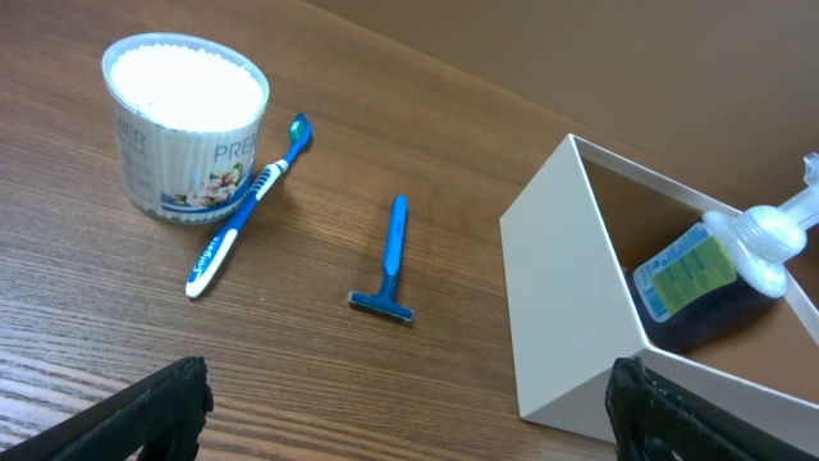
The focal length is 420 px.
the container near column 186, row 167 distance along gripper axis: 143 mm
the blue toothbrush near column 214, row 254 distance along gripper axis: 140 mm
the container near column 186, row 167 lateral displacement: 120 mm to the left
side offset the blue toothbrush near column 214, row 254: 114 mm to the left
